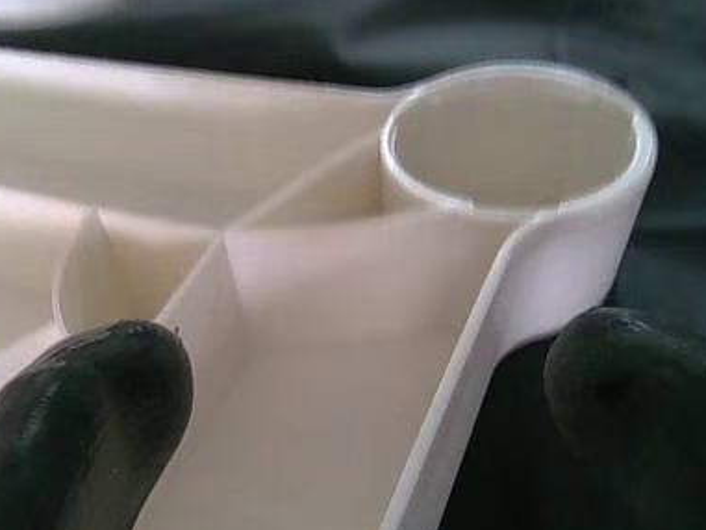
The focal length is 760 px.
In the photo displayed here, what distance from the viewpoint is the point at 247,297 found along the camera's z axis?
0.192 m

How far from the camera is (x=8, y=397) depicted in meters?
0.072

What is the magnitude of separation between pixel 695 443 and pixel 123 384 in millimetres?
59

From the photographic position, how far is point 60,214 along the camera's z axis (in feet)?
0.666

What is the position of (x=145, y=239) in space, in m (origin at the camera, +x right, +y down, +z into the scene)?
(-0.055, -0.006, 0.196)

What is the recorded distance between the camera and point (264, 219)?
0.193m

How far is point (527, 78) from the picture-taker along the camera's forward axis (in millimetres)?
211

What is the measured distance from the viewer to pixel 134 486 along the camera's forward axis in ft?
0.277

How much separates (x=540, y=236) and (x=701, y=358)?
90mm

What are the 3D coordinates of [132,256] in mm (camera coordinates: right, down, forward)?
(-59, -2, 199)

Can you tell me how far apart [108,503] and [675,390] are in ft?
0.190

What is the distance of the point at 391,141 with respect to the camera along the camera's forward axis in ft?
0.662

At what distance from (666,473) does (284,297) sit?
0.123m

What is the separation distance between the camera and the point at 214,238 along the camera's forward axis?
0.188 meters

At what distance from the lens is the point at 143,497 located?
0.091 m

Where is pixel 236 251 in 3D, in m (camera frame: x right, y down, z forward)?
(-0.029, -0.003, 0.189)

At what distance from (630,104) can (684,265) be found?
0.050 m
